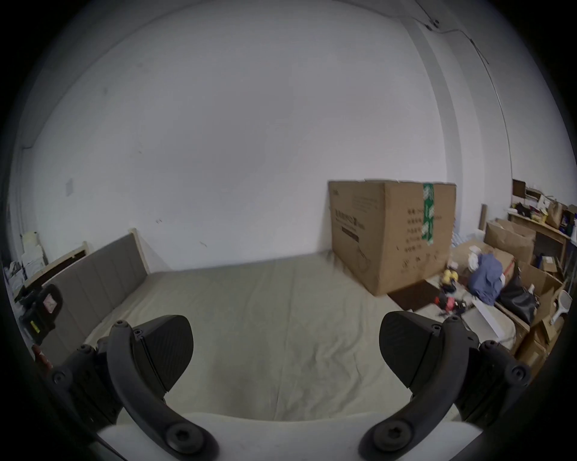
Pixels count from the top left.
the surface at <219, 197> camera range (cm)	106
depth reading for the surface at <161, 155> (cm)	91
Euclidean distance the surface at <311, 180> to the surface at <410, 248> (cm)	75
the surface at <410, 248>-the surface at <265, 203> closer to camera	surface at <410, 248>
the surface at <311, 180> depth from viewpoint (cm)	111
